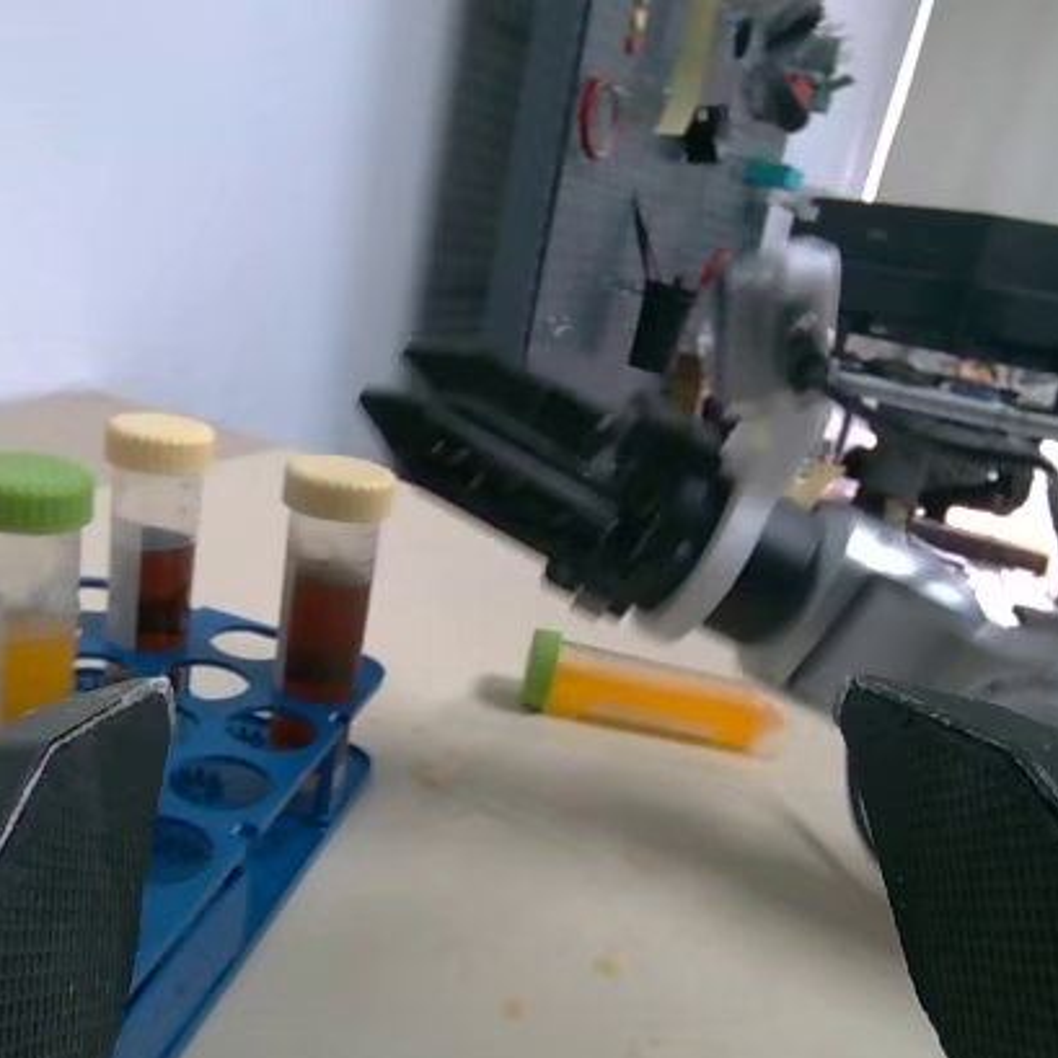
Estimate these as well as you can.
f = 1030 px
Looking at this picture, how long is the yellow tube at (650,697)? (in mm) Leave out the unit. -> 109
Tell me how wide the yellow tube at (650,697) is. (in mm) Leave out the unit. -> 29
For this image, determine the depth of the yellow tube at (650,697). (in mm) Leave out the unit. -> 439
